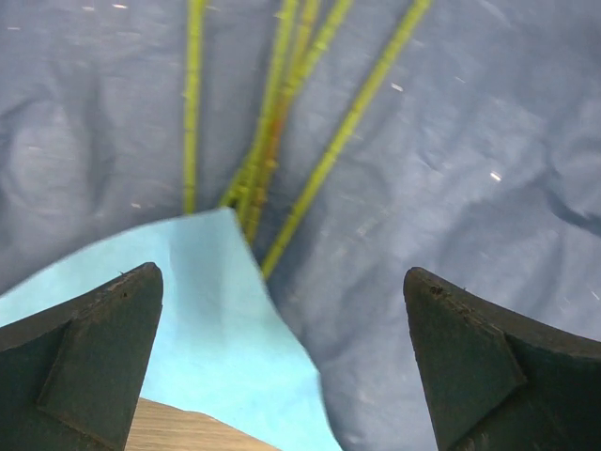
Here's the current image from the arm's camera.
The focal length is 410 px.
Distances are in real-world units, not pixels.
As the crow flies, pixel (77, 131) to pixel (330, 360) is 0.176 m.
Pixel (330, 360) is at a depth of 0.225 m.
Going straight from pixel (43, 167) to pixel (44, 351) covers 0.149 m.
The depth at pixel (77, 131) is 0.192 m.
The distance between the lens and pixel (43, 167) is 0.193 m.
